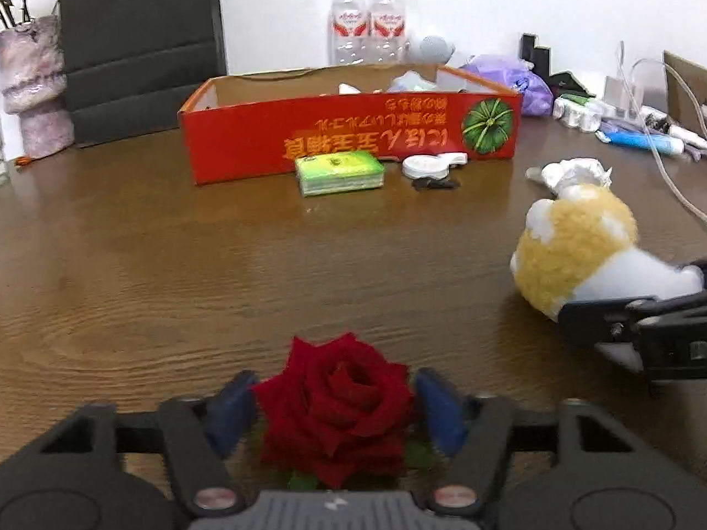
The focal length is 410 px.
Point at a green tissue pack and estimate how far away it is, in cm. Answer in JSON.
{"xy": [339, 172], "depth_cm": 31.4}
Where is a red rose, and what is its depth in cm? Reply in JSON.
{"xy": [336, 412], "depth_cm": 11.5}
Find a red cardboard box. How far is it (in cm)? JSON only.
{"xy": [339, 140], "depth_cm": 35.1}
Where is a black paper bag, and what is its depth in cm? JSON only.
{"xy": [141, 19], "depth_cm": 45.7}
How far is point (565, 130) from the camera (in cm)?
50.8
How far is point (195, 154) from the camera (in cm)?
33.4
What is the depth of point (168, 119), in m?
0.548
